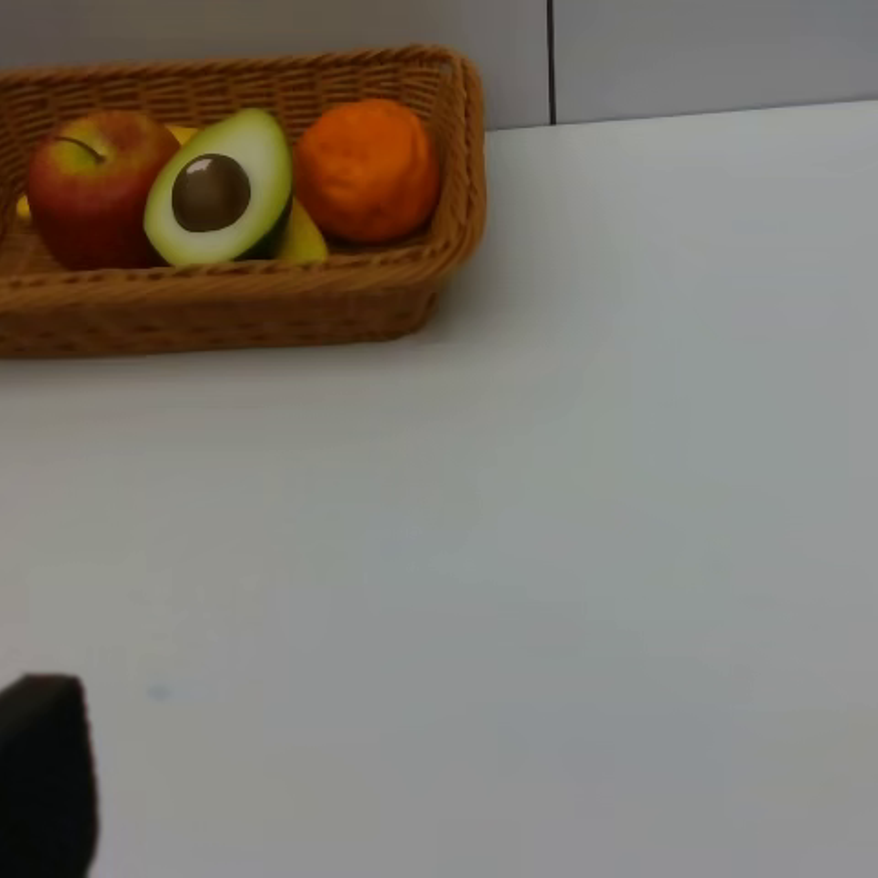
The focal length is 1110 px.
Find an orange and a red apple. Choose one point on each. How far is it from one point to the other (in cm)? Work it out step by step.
Orange: at (364, 160), depth: about 55.4 cm
Red apple: at (92, 172), depth: about 53.0 cm
Difference across the image: about 12.6 cm
Depth difference = 55.4 - 53.0 = 2.4 cm
Distance = sqrt(difference across the image^2 + depth difference^2) = sqrt(12.6^2 + 2.4^2) = 12.8 cm
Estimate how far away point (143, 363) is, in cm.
55.3
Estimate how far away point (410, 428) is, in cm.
51.8
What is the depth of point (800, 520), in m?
0.476
